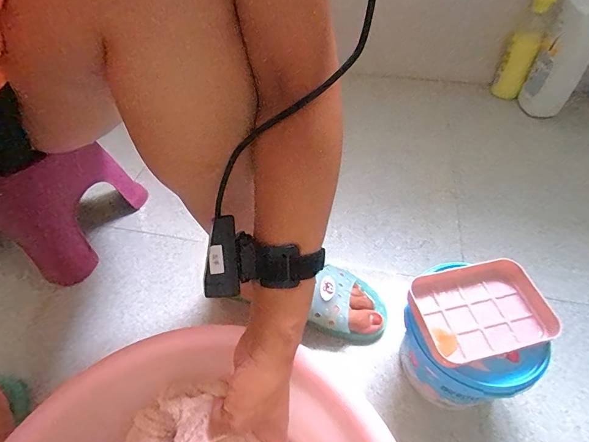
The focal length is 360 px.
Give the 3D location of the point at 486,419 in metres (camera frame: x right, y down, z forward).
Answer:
(0.218, 0.225, 0.417)

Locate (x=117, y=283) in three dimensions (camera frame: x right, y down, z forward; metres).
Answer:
(-0.266, 0.094, 0.553)

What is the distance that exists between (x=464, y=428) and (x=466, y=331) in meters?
0.14

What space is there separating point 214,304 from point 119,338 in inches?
5.13

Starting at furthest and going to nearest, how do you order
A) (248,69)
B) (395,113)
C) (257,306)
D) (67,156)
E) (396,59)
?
(395,113)
(396,59)
(67,156)
(257,306)
(248,69)

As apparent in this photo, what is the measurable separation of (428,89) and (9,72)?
0.86m

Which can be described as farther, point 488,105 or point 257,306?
point 488,105

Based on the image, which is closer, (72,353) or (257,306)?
(257,306)

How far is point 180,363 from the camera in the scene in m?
0.38

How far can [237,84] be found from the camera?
0.27m

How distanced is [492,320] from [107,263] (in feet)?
1.76

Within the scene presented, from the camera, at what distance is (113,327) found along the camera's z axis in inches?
19.97

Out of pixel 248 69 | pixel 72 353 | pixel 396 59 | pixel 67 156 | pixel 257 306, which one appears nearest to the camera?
pixel 248 69

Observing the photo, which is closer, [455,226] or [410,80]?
[455,226]

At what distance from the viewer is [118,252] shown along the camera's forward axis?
1.932 ft

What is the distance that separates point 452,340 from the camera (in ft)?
1.14

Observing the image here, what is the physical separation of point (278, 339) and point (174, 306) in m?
0.27

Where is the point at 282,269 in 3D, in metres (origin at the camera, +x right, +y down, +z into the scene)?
(-0.010, 0.041, 0.306)

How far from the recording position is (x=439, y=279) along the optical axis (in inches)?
15.05

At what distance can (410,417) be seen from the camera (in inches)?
16.76

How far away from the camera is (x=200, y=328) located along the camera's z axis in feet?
1.25

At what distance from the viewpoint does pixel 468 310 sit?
1.205 ft

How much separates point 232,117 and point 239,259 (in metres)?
0.12
